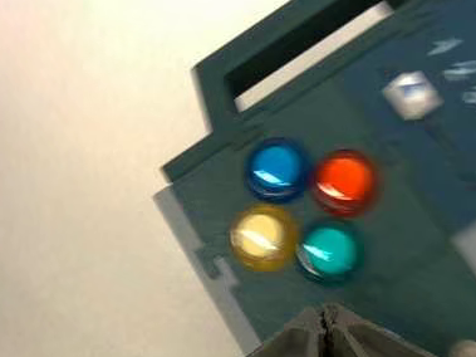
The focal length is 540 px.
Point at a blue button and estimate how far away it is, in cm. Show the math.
Pixel: (276, 167)
Endpoints: (276, 138), (276, 201)
Size in the image = 201 − 138 = 63 px
Real size ≈ 3.0 cm
Depth = focal length × real size / size in the image = 540 × 3.0 / 63 = 25.7 cm
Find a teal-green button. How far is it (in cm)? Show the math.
Pixel: (328, 249)
Endpoints: (298, 251), (359, 251)
Size in the image = 359 − 298 = 61 px
Real size ≈ 2.8 cm
Depth = focal length × real size / size in the image = 540 × 2.8 / 61 = 24.8 cm
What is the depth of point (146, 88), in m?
0.38
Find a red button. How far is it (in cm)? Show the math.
Pixel: (343, 184)
Endpoints: (342, 215), (348, 150)
Size in the image = √((348 − 342)² + (215 − 150)²) = 65 px
Real size ≈ 3.0 cm
Depth = focal length × real size / size in the image = 540 × 3.0 / 65 = 24.9 cm
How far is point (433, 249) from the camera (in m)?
0.24
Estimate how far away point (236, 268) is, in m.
0.26
